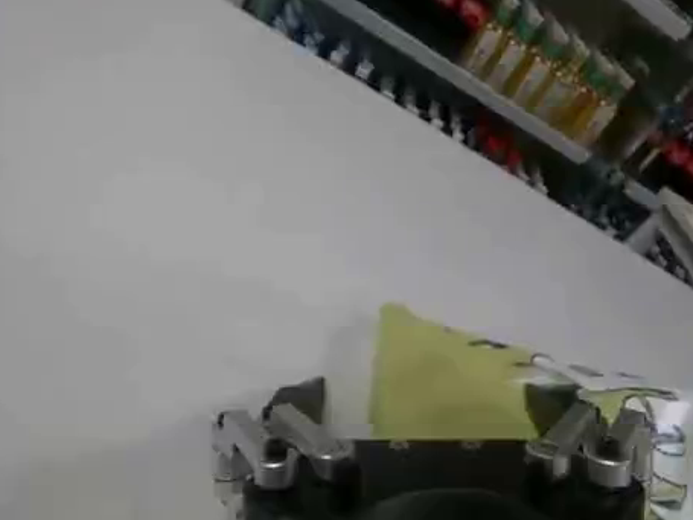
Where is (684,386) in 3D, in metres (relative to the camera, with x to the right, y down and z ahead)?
(0.305, 0.114, 0.421)

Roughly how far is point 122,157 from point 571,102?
123.8cm

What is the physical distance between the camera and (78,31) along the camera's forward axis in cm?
35.9

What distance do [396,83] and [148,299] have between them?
132.4 cm

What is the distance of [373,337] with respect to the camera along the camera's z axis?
0.28m

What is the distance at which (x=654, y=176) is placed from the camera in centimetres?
133.4

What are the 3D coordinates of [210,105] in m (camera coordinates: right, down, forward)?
(-0.096, -0.110, 0.372)

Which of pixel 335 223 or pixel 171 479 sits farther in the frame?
pixel 335 223

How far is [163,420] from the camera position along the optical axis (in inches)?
7.48

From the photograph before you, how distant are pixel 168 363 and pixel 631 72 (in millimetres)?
1467

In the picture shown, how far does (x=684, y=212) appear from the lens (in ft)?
3.52

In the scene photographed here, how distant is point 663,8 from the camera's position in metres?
1.11

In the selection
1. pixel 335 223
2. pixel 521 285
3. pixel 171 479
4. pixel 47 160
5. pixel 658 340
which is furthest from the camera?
pixel 658 340

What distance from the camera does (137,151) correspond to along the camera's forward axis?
29.6 centimetres

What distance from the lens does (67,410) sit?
0.583 feet

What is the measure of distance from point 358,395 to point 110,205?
0.15 meters

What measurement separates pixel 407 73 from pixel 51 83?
1.26 meters

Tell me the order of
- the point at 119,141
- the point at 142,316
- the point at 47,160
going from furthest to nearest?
the point at 119,141, the point at 47,160, the point at 142,316

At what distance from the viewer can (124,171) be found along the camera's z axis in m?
0.28

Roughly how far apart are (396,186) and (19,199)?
269 millimetres

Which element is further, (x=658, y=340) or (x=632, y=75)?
(x=632, y=75)

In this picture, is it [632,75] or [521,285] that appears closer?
[521,285]

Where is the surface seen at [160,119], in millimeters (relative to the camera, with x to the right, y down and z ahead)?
(-116, -88, 331)
